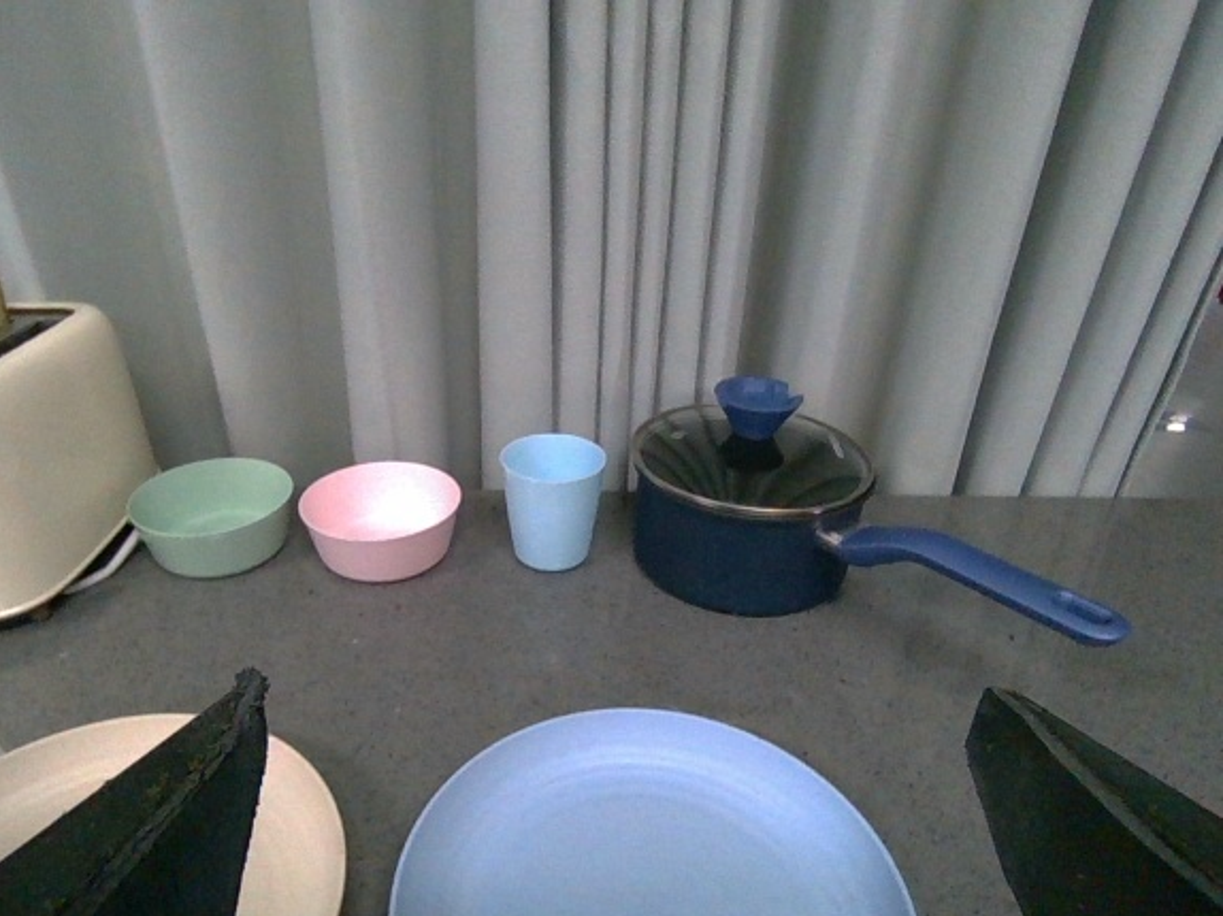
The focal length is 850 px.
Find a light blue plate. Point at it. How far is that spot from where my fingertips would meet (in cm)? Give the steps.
Where the fingertips would meet: pixel (608, 712), depth ≈ 10.0 cm
Light blue plate: pixel (659, 874), depth ≈ 39.3 cm
Ahead = object depth − fingertip depth = 39.3 − 10.0 = 29.3 cm
Right of the fingertips ≈ 4.7 cm
Down from the fingertips ≈ 14.1 cm
Total distance = √(ahead² + right² + down²) = √(29.3² + 4.7² + 14.1²) = 32.9 cm
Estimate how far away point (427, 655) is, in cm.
53.4
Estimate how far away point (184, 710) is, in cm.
48.9
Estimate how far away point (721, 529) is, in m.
0.544
